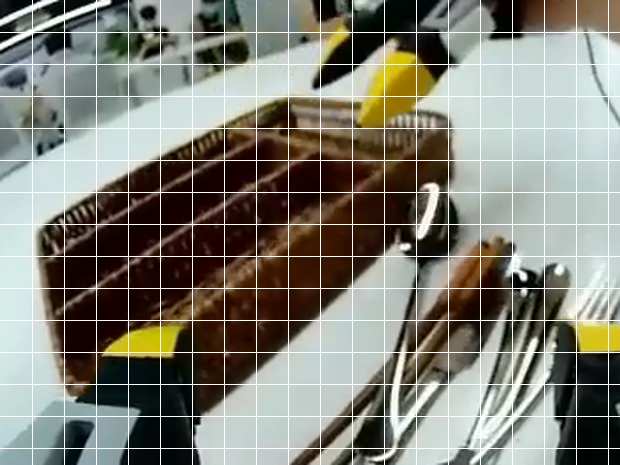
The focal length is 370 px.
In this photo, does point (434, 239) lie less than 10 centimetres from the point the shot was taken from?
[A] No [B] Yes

[A] No

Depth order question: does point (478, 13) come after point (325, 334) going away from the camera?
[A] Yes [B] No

[B] No

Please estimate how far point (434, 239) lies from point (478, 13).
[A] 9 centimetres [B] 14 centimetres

[B] 14 centimetres

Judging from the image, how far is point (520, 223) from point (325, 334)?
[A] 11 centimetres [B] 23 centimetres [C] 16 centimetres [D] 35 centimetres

[C] 16 centimetres

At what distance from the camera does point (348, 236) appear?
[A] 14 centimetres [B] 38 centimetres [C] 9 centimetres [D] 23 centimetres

[D] 23 centimetres

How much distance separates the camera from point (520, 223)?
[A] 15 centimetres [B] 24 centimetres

[B] 24 centimetres

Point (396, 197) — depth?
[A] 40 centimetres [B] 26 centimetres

[B] 26 centimetres

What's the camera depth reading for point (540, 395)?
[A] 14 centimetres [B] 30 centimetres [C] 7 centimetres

[A] 14 centimetres

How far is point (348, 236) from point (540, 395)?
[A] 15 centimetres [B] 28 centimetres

[A] 15 centimetres

